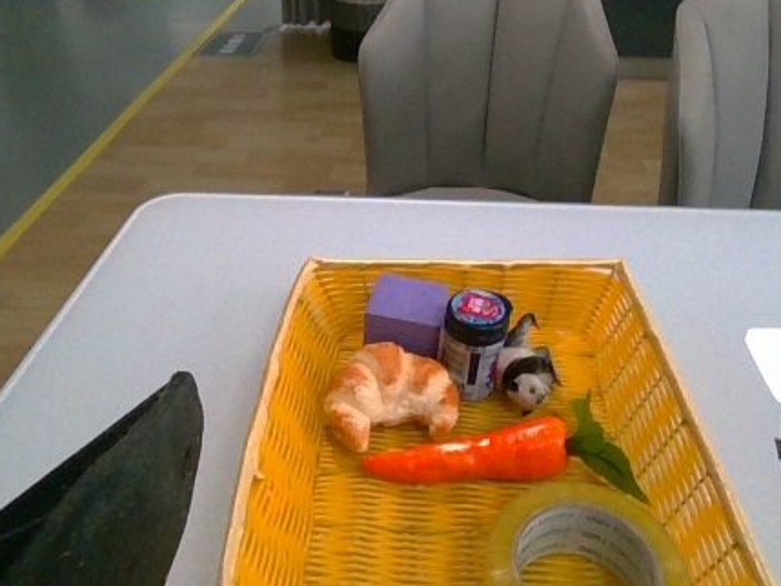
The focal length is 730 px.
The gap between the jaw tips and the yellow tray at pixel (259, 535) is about 0.341 meters.
